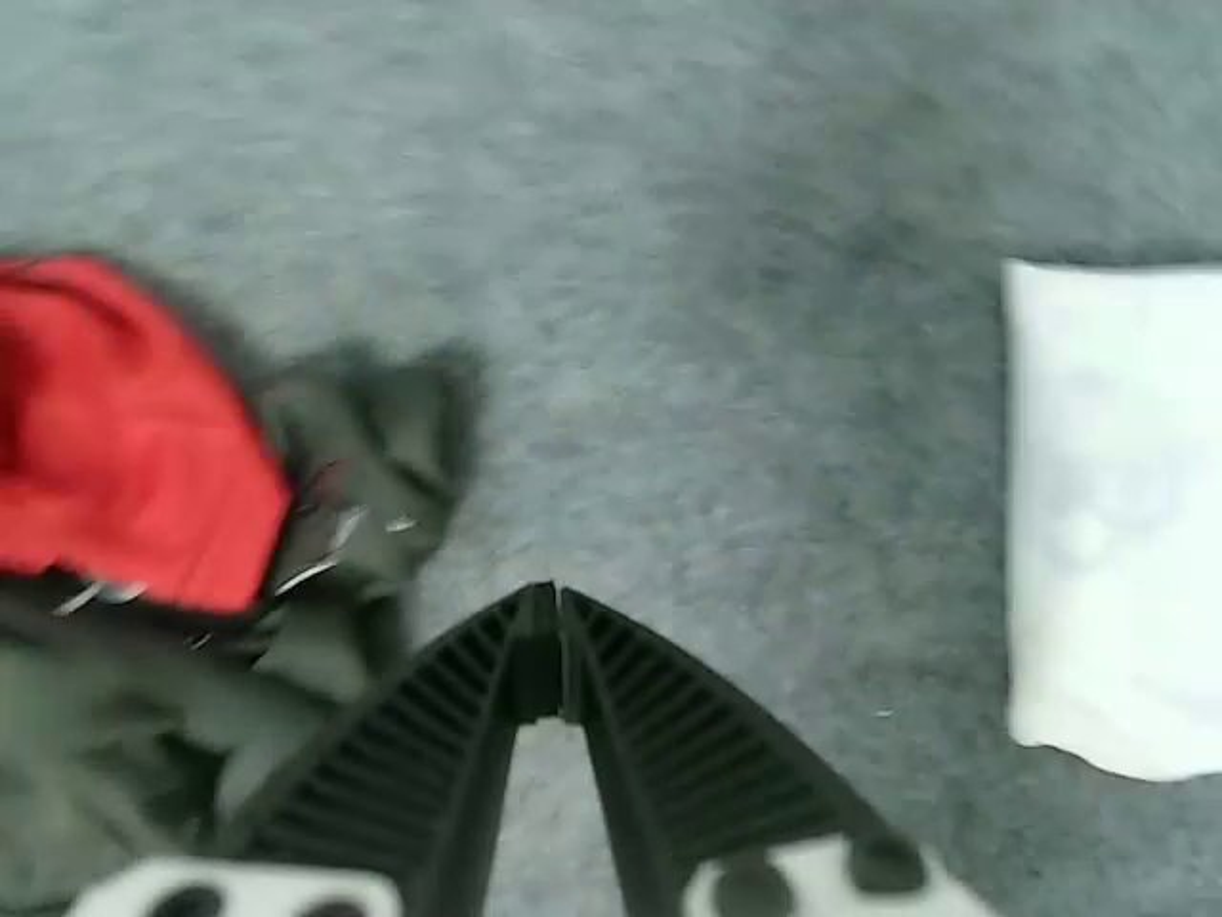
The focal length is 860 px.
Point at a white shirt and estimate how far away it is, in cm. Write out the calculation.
Pixel: (1117, 514)
Endpoints: (1111, 270), (1111, 772)
Apparent size = 772 − 270 = 502 px
True size ≈ 15.2 cm
Depth = focal length × true size / apparent size = 860 × 15.2 / 502 = 26.0 cm
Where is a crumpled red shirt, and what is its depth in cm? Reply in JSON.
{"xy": [125, 430], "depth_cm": 24.7}
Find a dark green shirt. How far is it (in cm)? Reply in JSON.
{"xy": [363, 459], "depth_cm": 24.3}
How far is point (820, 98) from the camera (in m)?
0.265
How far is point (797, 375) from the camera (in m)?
0.266
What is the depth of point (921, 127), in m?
0.263
